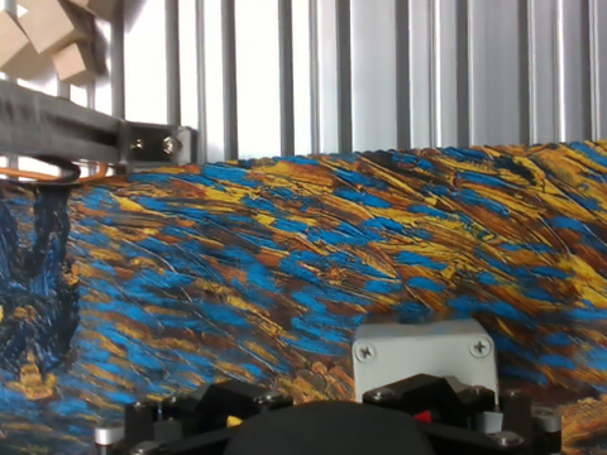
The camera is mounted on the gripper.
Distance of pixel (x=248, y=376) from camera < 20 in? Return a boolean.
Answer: true
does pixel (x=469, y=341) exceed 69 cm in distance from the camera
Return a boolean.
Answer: false
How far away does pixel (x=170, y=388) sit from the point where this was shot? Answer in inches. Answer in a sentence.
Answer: Looking through the camera, pixel (x=170, y=388) is about 16.0 in away.
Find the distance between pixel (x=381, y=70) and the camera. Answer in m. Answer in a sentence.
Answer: The depth of pixel (x=381, y=70) is 0.383 m.
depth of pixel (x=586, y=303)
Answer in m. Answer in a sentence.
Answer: Pixel (x=586, y=303) sits 0.363 m from the camera.
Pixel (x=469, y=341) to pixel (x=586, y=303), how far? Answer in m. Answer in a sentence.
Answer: Pixel (x=586, y=303) lies at a distance from pixel (x=469, y=341) of about 0.119 m.
